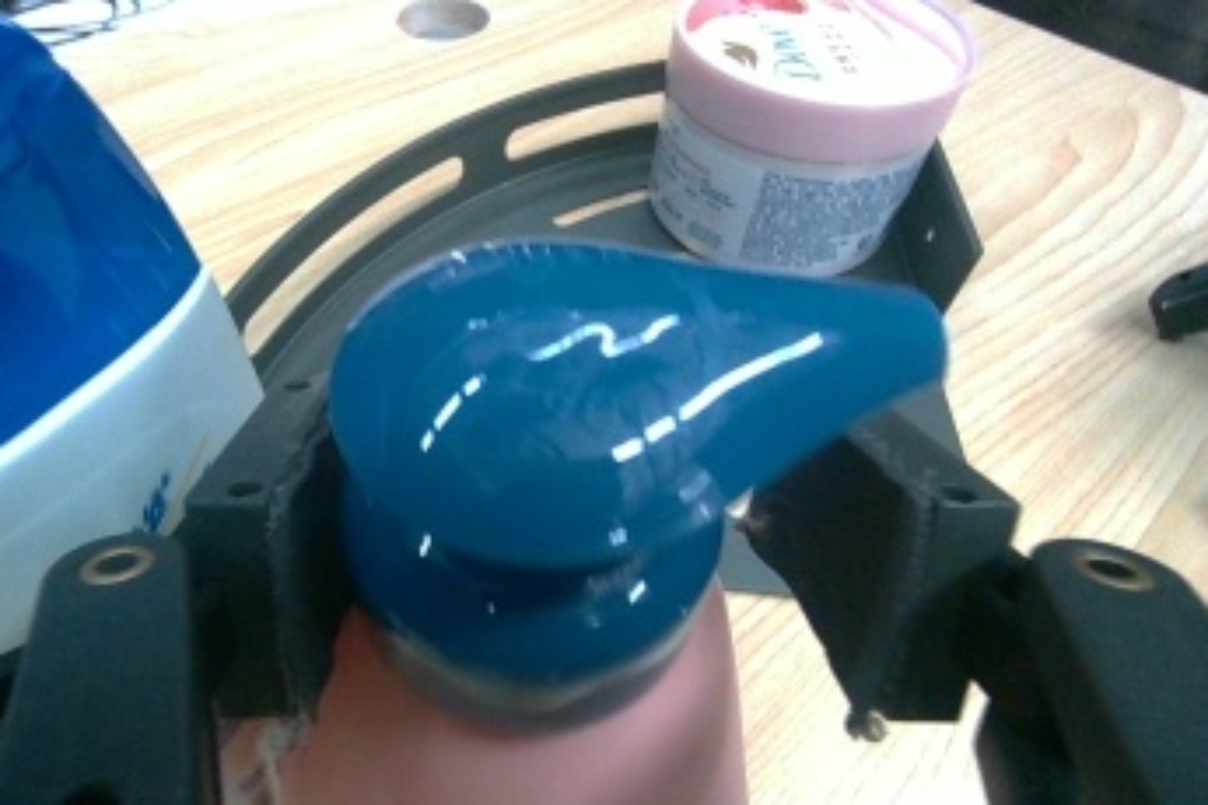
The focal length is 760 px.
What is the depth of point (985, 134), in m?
0.340
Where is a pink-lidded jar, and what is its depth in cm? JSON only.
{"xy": [821, 68], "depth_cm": 23.5}
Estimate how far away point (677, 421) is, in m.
0.054
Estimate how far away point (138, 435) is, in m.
0.073
